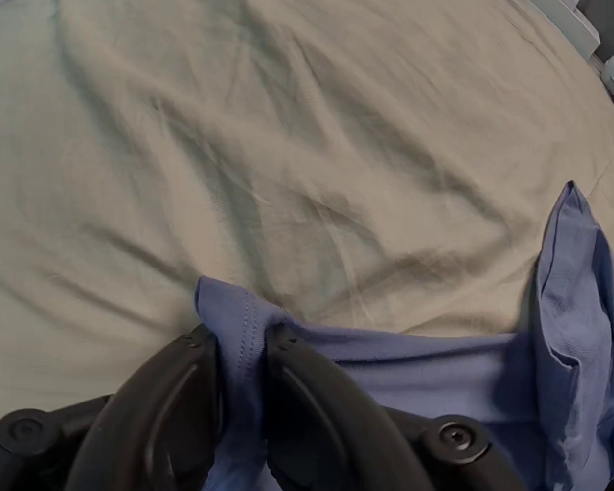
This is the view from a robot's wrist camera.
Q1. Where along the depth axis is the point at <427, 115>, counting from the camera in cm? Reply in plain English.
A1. Looks like 13.4 cm.

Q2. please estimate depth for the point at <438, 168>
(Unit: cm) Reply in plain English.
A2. Around 12.5 cm.

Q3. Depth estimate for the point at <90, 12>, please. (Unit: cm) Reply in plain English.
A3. Roughly 13.1 cm.

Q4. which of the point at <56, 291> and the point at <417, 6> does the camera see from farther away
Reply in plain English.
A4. The point at <417, 6>, it's more distant.

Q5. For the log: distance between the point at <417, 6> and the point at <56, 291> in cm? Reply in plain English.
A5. ~33.4 cm

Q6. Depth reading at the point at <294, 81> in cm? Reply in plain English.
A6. 12.6 cm.

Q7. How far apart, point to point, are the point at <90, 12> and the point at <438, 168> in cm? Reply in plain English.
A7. Approximately 30.4 cm.

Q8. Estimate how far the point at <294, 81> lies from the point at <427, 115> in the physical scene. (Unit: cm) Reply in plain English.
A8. About 7.5 cm apart.

